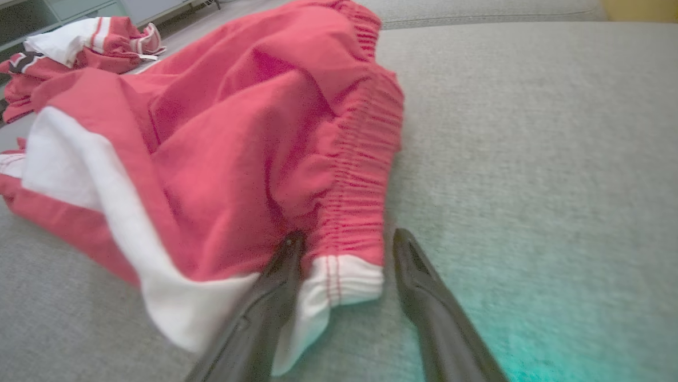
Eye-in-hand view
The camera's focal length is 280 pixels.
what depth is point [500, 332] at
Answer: Roughly 76 millimeters.
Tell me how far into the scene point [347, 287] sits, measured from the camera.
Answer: Roughly 84 millimeters.
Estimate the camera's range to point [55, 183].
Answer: Roughly 106 millimeters.
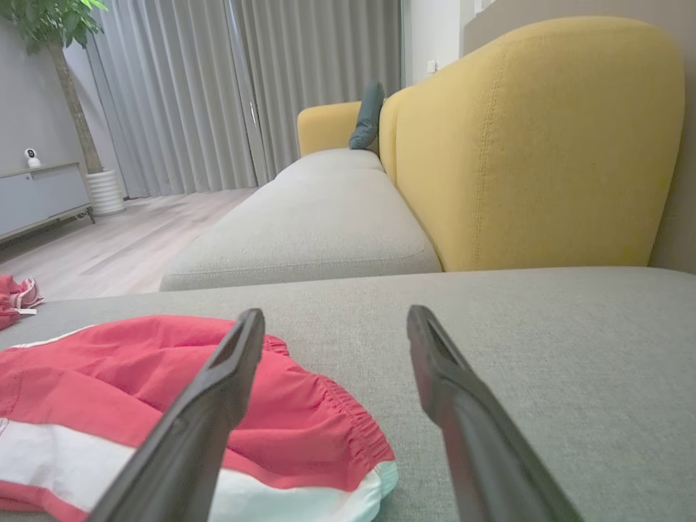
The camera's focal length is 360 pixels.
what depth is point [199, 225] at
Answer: Roughly 2444 millimeters.
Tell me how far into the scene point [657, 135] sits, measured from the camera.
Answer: Roughly 514 millimeters.
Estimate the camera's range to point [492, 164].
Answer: Roughly 548 millimeters.
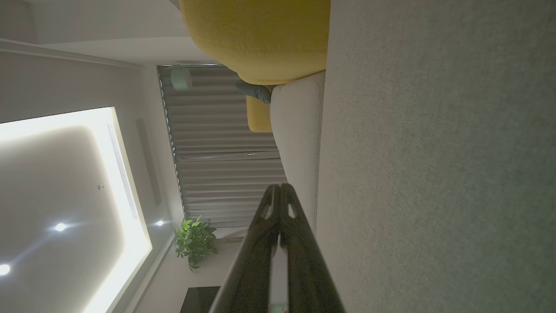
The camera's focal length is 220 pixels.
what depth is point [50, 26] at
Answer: Roughly 1593 millimeters.
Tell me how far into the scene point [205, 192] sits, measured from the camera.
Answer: Roughly 4135 millimeters.
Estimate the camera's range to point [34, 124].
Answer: Roughly 1848 millimeters.
